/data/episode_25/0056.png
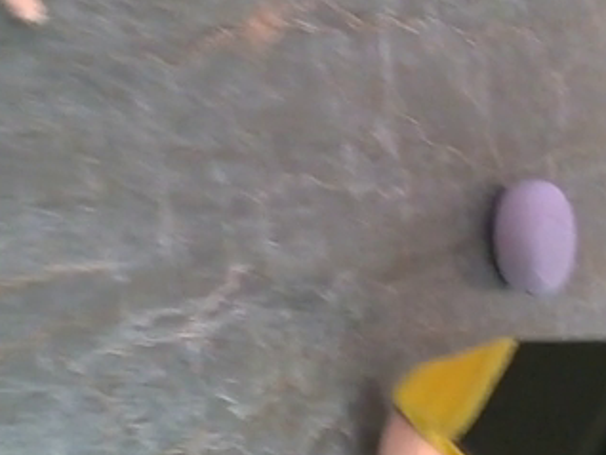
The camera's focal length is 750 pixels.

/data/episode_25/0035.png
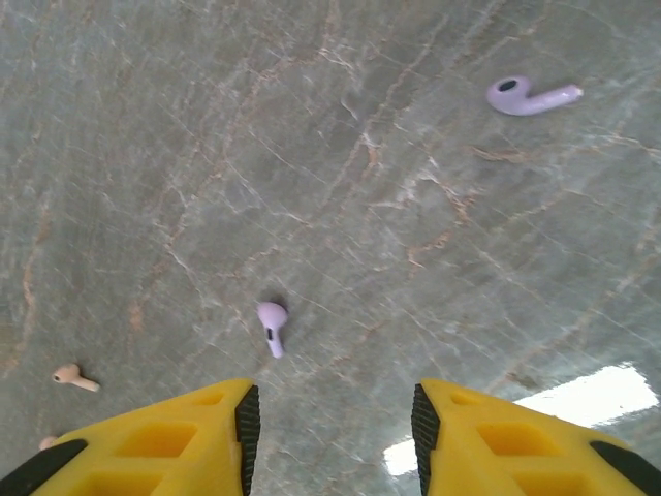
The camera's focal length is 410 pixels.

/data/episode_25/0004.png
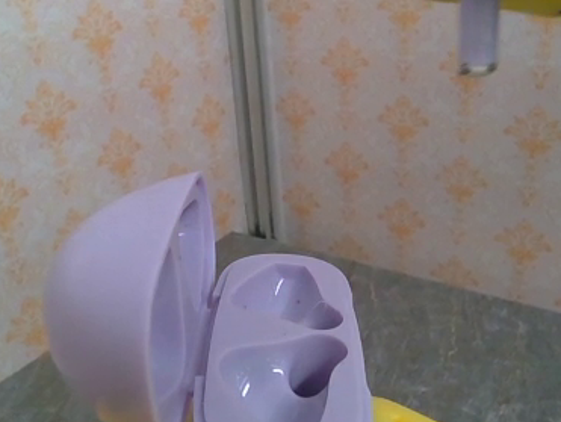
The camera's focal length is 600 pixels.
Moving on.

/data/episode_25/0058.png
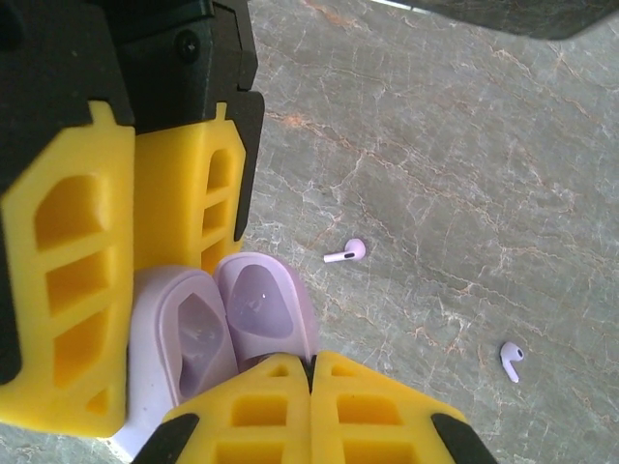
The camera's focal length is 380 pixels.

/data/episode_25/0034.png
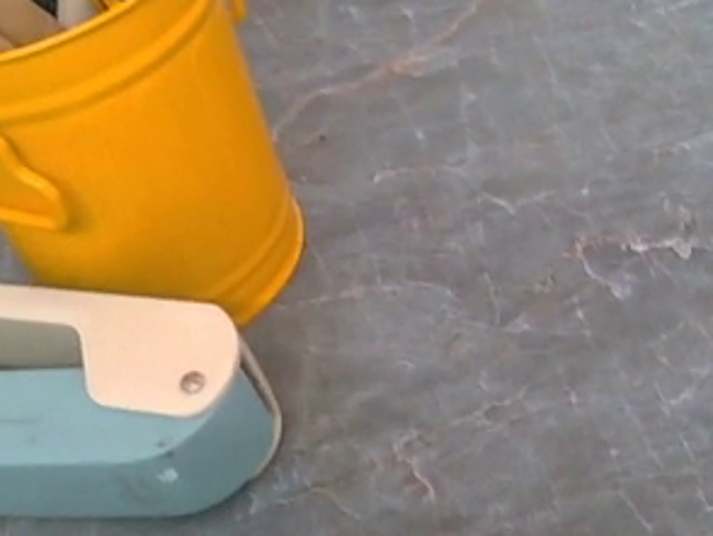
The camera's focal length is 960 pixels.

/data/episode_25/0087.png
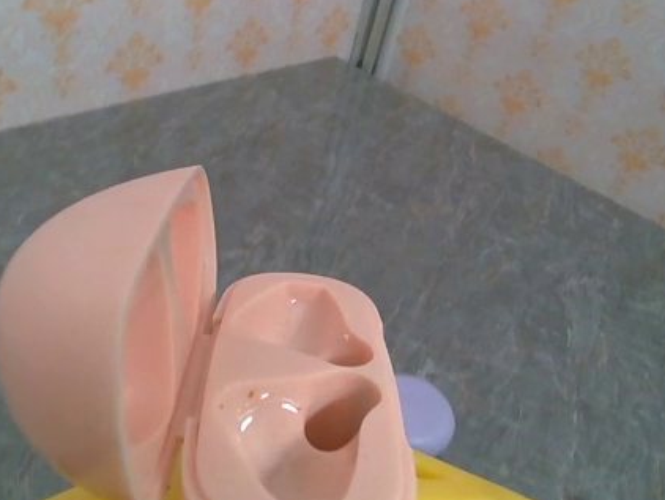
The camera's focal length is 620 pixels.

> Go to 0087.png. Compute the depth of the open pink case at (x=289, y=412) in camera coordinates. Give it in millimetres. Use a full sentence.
The camera sees the open pink case at (x=289, y=412) at a depth of 65 mm.
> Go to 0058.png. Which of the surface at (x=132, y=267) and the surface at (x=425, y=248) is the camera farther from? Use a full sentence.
Out of the surface at (x=132, y=267) and the surface at (x=425, y=248), the one further from the camera is the surface at (x=425, y=248).
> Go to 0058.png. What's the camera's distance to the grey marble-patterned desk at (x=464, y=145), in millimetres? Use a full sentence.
The grey marble-patterned desk at (x=464, y=145) has a depth from the camera of 326 mm.
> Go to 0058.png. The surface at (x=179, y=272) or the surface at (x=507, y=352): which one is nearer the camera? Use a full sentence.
In the depth comparison of the surface at (x=179, y=272) and the surface at (x=507, y=352), the closer one is the surface at (x=179, y=272).
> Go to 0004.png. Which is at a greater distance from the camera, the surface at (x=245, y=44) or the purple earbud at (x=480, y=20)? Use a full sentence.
Of the pair the surface at (x=245, y=44) and the purple earbud at (x=480, y=20), the one farther out is the surface at (x=245, y=44).
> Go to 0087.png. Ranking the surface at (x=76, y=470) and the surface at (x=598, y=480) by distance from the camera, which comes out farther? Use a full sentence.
Measured from the camera, the farther of the surface at (x=76, y=470) and the surface at (x=598, y=480) is the surface at (x=598, y=480).
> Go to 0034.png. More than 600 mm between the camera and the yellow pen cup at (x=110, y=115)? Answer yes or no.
no
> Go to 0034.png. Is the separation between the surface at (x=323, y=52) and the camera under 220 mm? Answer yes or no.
no
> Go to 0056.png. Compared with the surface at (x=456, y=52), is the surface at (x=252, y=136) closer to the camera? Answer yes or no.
yes
